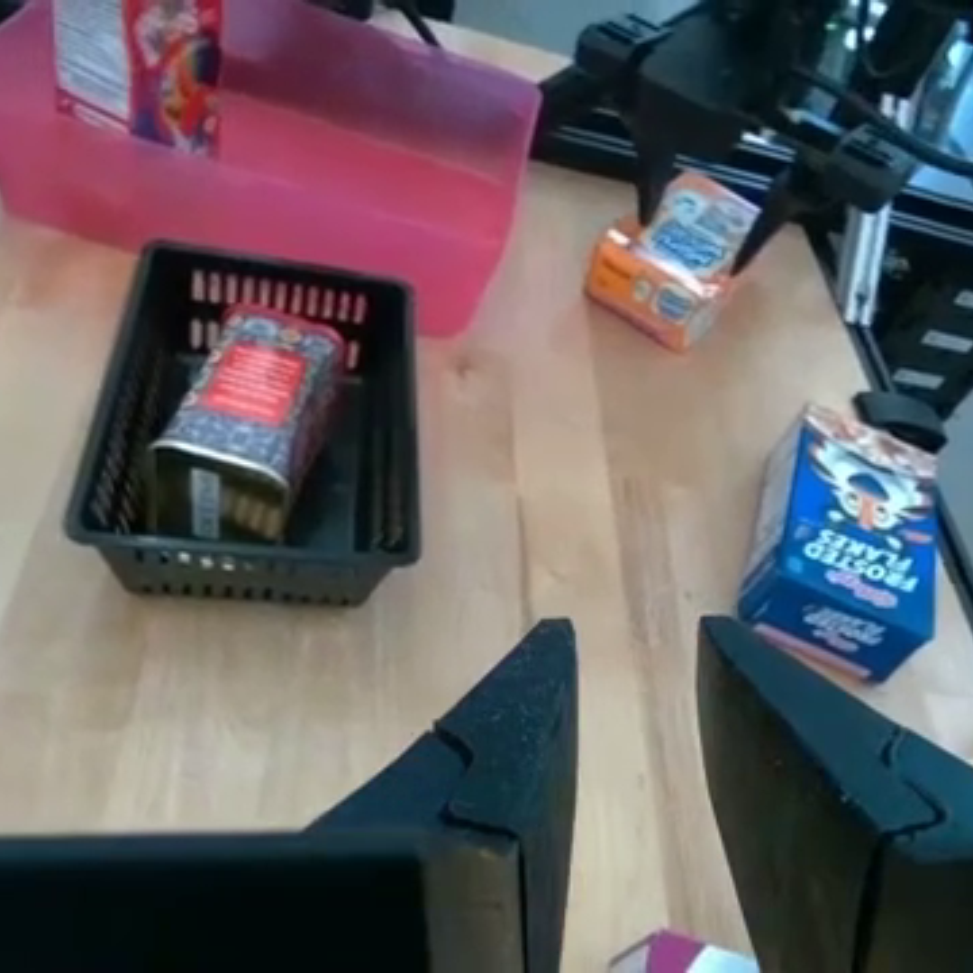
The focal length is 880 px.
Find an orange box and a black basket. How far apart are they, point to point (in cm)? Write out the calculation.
Orange box: at (660, 279), depth ≈ 47.9 cm
Black basket: at (355, 531), depth ≈ 35.7 cm
Offset in the image plane ≈ 19.3 cm
Depth offset = 47.9 - 35.7 = 12.2 cm
Total distance = √(offset in the image plane² + depth offset²) = √(19.3² + 12.2²) = 22.8 cm
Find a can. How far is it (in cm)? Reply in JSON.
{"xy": [233, 450], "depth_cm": 28.7}
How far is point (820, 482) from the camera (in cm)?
40.0
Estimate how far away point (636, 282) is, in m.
0.49
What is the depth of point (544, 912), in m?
0.07
